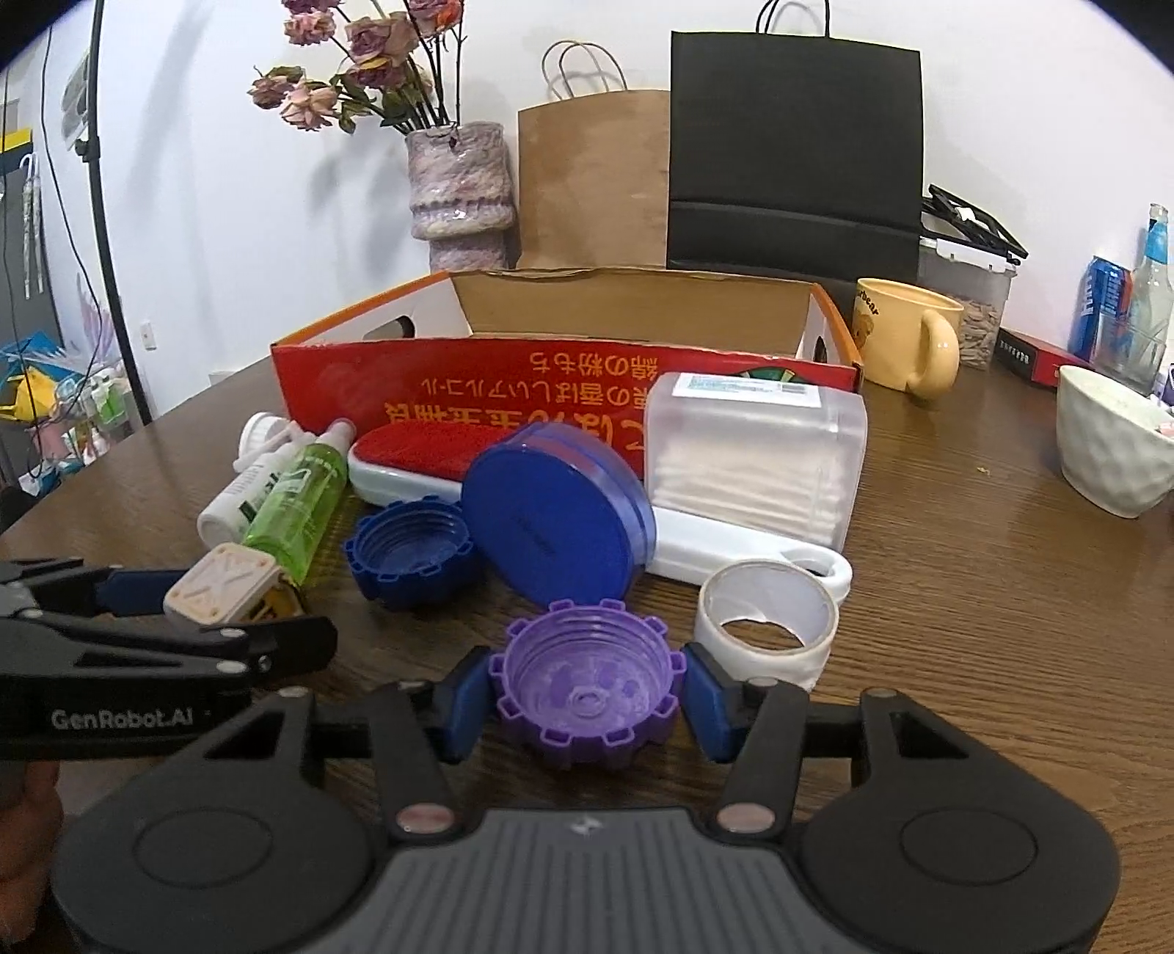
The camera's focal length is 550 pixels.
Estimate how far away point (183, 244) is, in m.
0.905
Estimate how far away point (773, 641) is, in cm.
17.6
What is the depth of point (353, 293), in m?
0.822
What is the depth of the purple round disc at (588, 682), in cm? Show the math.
Actual span ~ 4.5 cm
Edges: (494, 681), (680, 684)
Span in the image = sqrt((680 - 494)**2 + (684 - 681)**2) = 186 px
Depth = focal length * actual span / span in the image = 550 * 4.5 / 186 = 13.3 cm
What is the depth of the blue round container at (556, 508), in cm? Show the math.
Actual span ~ 6.0 cm
Edges: (500, 443), (625, 593)
Span in the image = sqrt((625 - 500)**2 + (593 - 443)**2) = 195 px
Depth = focal length * actual span / span in the image = 550 * 6.0 / 195 = 16.9 cm
